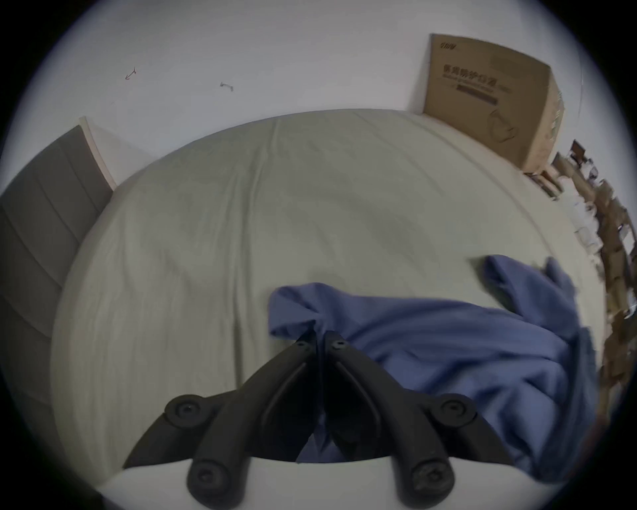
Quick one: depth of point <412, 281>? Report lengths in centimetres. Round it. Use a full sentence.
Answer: Point <412, 281> lies at roughly 15 cm from the camera.
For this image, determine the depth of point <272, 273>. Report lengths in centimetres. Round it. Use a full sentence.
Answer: Along the camera's viewing axis, point <272, 273> is 16 cm out.
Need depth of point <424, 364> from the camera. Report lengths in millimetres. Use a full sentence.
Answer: From the lens, point <424, 364> is about 105 mm away.
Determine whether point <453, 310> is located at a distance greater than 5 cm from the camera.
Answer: yes
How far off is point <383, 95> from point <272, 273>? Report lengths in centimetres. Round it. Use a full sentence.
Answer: From point <272, 273> to point <383, 95> it is 93 cm.
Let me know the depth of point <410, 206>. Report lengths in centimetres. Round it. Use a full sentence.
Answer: Point <410, 206> lies at roughly 21 cm from the camera.
